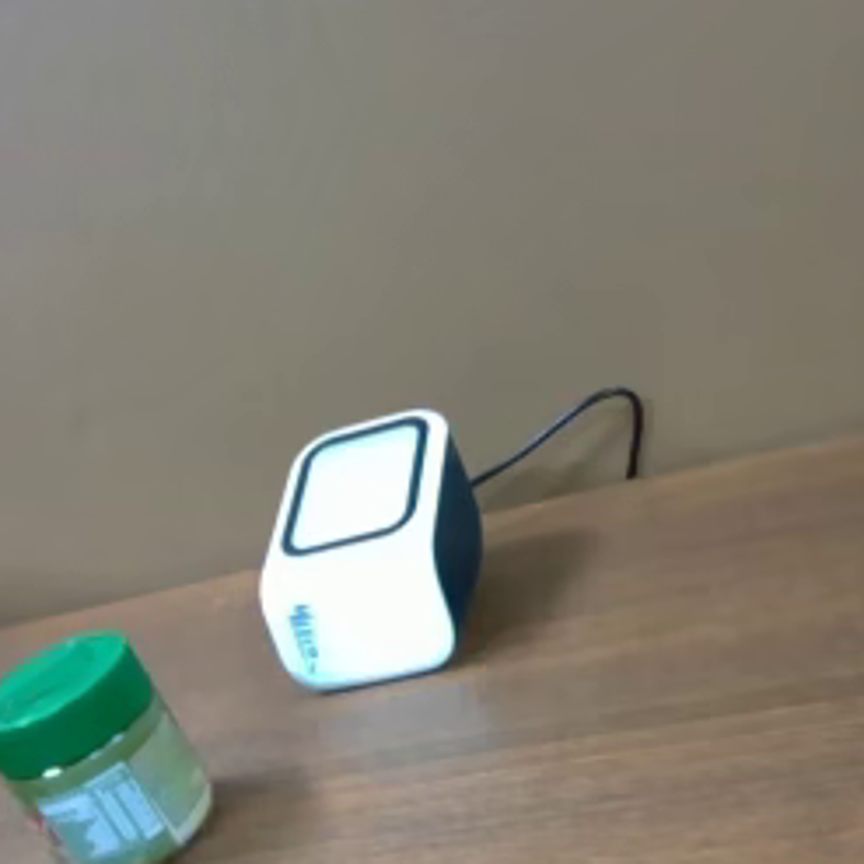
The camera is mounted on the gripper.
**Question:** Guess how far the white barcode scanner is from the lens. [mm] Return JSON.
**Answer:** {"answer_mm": 523}

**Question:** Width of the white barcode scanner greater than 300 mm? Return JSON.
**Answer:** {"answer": false}

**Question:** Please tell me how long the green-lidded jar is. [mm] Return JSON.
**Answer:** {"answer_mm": 98}

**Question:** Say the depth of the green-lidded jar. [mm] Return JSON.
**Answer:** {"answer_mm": 428}

